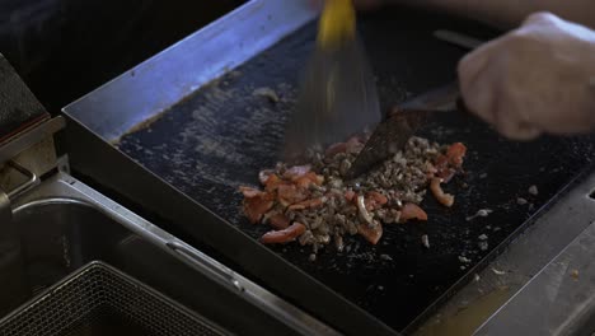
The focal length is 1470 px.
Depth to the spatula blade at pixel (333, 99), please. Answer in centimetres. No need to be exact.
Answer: 175 centimetres
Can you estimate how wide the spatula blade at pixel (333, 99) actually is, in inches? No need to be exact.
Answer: 4 inches
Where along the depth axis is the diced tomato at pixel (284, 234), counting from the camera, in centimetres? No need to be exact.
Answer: 162 centimetres
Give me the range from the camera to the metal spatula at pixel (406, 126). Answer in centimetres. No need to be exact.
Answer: 168 centimetres
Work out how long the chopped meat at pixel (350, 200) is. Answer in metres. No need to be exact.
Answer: 0.25 metres
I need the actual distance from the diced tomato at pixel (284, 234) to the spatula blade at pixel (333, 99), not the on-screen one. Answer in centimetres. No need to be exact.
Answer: 21 centimetres
